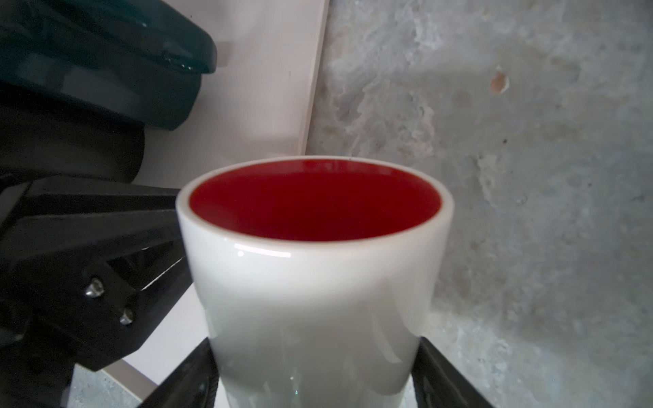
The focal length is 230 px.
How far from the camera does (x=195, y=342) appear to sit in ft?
0.650

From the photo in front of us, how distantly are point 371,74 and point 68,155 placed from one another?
0.220 m

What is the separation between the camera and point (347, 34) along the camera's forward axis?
14.0 cm

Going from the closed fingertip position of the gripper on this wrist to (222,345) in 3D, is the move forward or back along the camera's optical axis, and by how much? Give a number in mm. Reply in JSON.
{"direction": "back", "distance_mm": 26}

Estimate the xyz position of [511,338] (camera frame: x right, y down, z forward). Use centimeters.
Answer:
(9.9, 5.7, 11.5)

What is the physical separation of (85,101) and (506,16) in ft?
0.791

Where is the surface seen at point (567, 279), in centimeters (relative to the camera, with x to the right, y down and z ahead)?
(11.7, 2.7, 10.7)

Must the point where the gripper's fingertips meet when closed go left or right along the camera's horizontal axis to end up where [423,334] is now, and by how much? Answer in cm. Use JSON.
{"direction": "right", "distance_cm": 6.1}

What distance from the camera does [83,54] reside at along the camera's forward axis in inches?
4.92

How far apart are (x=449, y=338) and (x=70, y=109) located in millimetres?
283

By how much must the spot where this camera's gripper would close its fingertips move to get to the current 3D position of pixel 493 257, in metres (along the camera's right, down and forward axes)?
(0.090, -0.031, 0.022)

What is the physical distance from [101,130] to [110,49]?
0.075 m

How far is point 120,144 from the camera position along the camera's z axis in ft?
0.629

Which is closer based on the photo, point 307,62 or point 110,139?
point 307,62

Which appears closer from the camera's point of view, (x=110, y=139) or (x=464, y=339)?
(x=464, y=339)

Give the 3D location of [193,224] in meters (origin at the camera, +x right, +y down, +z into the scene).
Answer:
(-0.031, 0.002, 0.057)

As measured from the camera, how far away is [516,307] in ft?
0.375

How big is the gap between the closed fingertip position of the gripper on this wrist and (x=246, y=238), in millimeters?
65

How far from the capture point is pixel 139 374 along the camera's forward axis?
228mm

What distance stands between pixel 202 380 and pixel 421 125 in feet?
0.480

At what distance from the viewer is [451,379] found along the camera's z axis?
0.223ft

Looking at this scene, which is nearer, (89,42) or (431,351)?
(431,351)

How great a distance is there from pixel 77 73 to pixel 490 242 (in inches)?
9.48

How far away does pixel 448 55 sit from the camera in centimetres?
12.1

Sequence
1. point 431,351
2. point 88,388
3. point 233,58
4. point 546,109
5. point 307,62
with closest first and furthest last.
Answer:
point 431,351, point 546,109, point 307,62, point 233,58, point 88,388

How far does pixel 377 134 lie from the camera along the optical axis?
136 mm

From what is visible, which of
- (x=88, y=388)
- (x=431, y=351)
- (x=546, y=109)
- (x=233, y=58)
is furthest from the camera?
(x=88, y=388)
